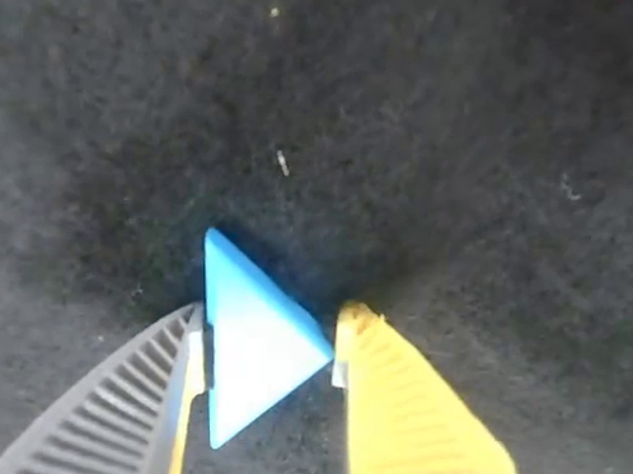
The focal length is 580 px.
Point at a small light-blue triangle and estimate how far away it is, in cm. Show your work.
Pixel: (252, 345)
Endpoints: (212, 339), (324, 334)
Span in pixels = √((324 − 212)² + (339 − 334)²) = 112 px
Physical span ≈ 2.5 cm
Distance from the camera = focal length × physical span ÷ span in pixels = 580 × 2.5 ÷ 112 = 12.9 cm
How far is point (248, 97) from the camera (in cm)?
11.3
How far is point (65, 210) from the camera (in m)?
0.12
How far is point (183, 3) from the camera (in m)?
0.10
